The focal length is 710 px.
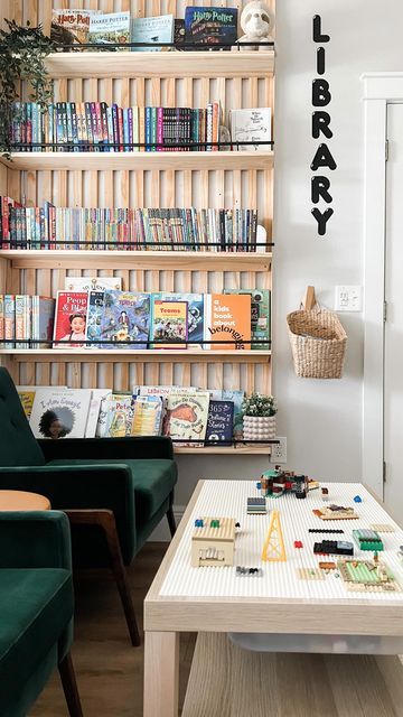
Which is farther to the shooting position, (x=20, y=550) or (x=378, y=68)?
(x=378, y=68)

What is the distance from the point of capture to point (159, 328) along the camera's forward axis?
3.49m

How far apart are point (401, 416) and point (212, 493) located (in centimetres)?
140

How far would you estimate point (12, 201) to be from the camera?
137 inches

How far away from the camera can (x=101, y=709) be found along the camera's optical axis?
6.18ft

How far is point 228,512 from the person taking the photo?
7.44ft

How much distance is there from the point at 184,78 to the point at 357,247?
4.00ft

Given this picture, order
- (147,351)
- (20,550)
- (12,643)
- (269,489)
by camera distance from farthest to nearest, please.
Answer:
1. (147,351)
2. (269,489)
3. (20,550)
4. (12,643)

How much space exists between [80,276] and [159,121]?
0.86 m

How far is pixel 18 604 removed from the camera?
1475 mm

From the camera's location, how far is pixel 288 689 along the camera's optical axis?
5.85 feet

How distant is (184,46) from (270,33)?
0.42 m

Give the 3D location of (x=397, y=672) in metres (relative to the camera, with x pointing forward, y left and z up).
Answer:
(1.89, -0.52, -0.84)

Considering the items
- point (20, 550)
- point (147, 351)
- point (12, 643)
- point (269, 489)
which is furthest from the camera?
point (147, 351)

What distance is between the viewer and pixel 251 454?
3502 millimetres

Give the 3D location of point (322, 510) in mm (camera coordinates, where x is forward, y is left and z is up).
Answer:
(2266, -387, -484)

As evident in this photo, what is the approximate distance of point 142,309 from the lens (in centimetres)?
352

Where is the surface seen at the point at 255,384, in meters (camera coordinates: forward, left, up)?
(3.60, -0.27, -0.13)

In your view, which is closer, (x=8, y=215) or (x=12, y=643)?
(x=12, y=643)

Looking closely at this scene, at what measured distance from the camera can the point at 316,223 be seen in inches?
140

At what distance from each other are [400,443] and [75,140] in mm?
2183

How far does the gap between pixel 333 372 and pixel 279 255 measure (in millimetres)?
669

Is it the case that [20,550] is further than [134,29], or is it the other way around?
[134,29]
